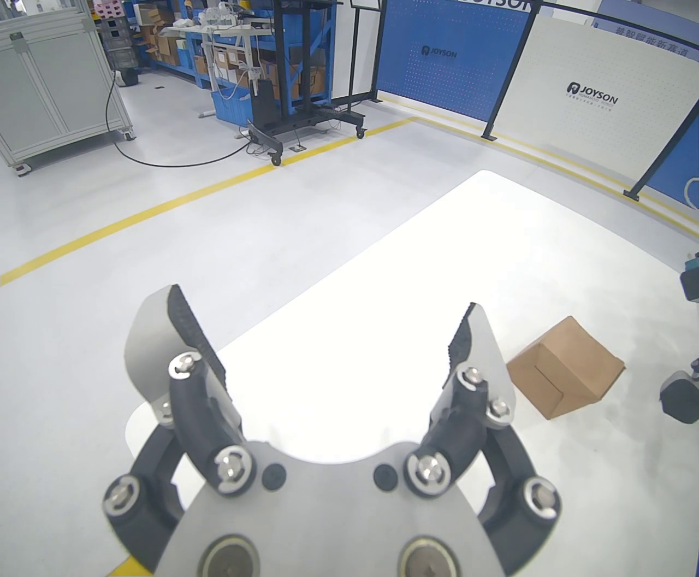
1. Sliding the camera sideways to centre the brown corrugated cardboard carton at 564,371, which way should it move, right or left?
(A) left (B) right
B
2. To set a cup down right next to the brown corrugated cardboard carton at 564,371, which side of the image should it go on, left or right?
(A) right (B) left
A
